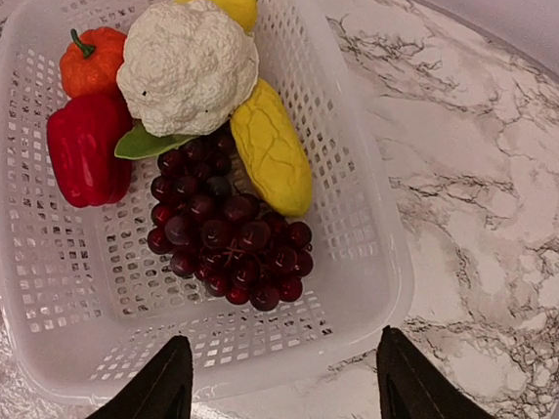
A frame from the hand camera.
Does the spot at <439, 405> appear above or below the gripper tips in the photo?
Below.

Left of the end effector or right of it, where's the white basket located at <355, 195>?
Right.

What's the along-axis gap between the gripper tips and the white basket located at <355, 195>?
0.117 m.

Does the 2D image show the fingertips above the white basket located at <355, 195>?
No.

